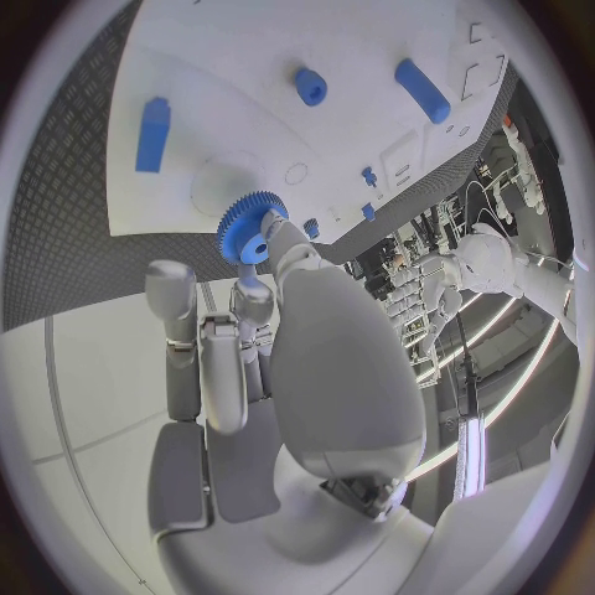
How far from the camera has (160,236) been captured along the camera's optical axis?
5.02 inches

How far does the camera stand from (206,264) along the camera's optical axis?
0.741 feet

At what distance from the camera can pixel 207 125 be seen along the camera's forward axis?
70 mm

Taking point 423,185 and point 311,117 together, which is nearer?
point 311,117

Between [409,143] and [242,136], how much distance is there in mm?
183

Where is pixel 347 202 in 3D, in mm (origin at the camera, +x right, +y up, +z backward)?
(86, 118, -237)

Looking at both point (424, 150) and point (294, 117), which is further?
point (424, 150)

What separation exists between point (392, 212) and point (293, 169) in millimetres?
377

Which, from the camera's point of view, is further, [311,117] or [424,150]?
[424,150]

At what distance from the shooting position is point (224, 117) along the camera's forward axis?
0.232 feet

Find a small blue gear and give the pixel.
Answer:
(252, 229)

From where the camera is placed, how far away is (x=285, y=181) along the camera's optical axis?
0.146 metres

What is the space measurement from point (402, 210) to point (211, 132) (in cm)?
49.8

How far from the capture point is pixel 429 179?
0.879ft

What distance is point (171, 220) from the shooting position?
0.387 ft

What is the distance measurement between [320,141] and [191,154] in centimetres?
9.9

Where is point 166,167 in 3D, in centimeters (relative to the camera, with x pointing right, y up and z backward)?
(-8.0, 6.6, -7.7)

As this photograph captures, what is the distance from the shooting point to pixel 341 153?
136mm
